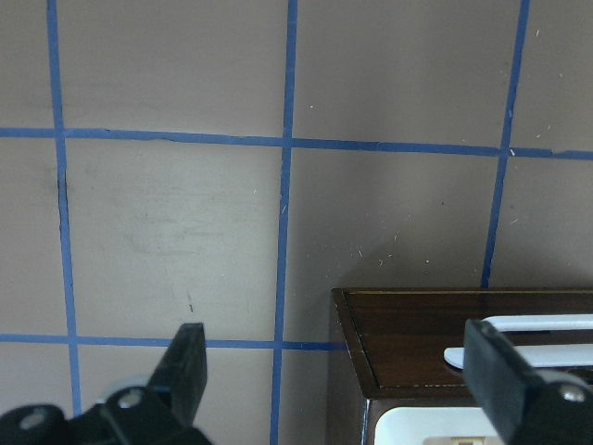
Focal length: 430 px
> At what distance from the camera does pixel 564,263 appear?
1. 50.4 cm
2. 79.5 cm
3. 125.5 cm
1. 50.4 cm
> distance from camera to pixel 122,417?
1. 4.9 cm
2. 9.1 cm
2. 9.1 cm
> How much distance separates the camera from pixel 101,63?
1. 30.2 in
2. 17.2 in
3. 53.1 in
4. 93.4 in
2. 17.2 in
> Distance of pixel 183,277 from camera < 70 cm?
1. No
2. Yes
2. Yes
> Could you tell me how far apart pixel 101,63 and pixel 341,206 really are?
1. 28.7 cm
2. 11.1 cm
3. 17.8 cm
1. 28.7 cm
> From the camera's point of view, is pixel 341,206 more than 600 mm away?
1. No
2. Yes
1. No
